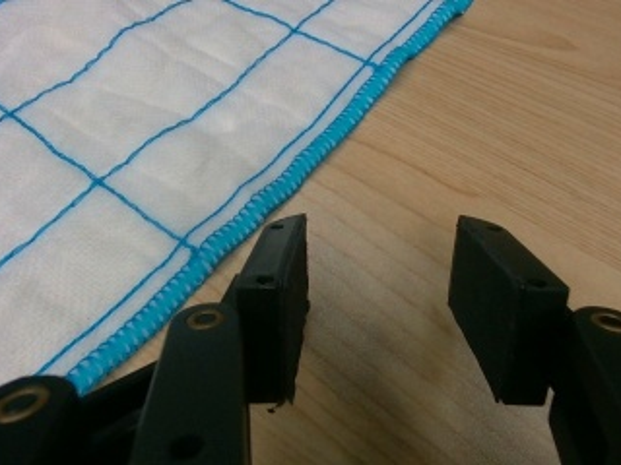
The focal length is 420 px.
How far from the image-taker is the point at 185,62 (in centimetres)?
16.2

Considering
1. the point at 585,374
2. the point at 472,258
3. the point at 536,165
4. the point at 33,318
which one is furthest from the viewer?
the point at 536,165

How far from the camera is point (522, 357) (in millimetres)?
69

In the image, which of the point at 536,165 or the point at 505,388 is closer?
the point at 505,388

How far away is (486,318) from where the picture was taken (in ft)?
0.26

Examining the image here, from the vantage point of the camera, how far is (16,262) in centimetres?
12.0

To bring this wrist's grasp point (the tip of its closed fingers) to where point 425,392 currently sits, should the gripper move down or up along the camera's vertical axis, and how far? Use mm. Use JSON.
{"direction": "down", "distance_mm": 33}

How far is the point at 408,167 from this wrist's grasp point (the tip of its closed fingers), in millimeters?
40

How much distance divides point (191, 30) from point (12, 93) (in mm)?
68

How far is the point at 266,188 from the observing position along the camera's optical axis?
0.13m

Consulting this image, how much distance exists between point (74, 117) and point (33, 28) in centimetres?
5.7

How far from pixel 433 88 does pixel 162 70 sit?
0.332ft

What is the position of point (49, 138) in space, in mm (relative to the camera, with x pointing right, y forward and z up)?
(-85, 143, 31)

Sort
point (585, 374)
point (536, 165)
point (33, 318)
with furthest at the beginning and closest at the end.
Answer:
point (536, 165) → point (33, 318) → point (585, 374)

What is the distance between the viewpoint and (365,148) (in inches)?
5.53

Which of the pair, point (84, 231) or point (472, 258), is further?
point (84, 231)

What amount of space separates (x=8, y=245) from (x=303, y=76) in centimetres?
10.8

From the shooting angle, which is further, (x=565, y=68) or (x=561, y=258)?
(x=565, y=68)

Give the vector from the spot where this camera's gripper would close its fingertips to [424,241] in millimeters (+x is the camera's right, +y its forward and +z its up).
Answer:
(17, 11, 4)

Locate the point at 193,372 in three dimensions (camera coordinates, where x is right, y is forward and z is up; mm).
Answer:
(-15, 57, -19)

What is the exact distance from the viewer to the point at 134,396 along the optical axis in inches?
2.58

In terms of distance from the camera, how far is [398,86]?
156 mm

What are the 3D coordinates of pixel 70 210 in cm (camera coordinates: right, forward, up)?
(-7.0, 12.8, 0.7)

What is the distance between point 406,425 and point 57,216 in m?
0.11

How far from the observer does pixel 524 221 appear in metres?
0.12

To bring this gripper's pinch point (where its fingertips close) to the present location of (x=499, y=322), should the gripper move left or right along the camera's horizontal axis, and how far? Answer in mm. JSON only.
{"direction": "right", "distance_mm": 17}
